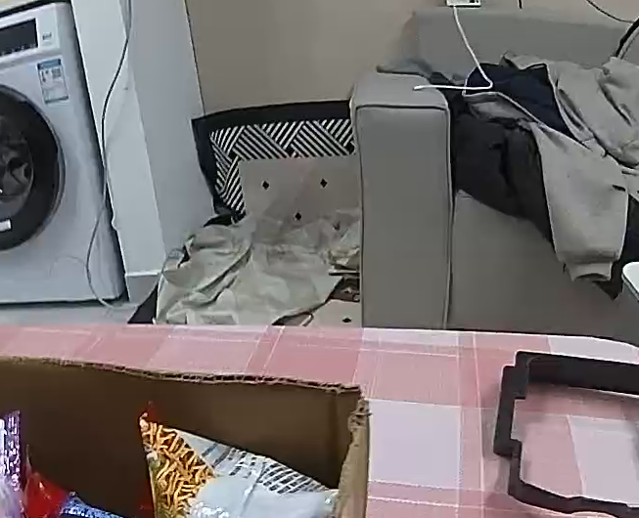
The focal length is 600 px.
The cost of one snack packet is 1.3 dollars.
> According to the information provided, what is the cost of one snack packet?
One snack packet costs 1.3 dollars.
> Give me the depth of the spot at pixel column 29, row 369. Reply in plain English.
The camera is separated from the spot at pixel column 29, row 369 by 0.27 m.
> How far from the camera would you say the spot at pixel column 229, row 276 is? Reply in plain English.
Seen from the camera, the spot at pixel column 229, row 276 lies at a depth of 2.10 m.
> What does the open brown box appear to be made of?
Corrugated cardboard.
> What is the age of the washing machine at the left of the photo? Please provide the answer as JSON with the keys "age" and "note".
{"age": null, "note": "The age of the washing machine cannot be determined from the photo."}
> What depth would a depth sensor at the camera report for the point seen at column 263, row 502? Reply in plain English.
The point seen at column 263, row 502 appears at a camera distance of 0.21 m.
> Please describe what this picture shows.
The picture shows a room with an open box of packets and a dark frame-like object on a checked tabletop, with a washing machine and a grey sofa strewn with clothes behind it.
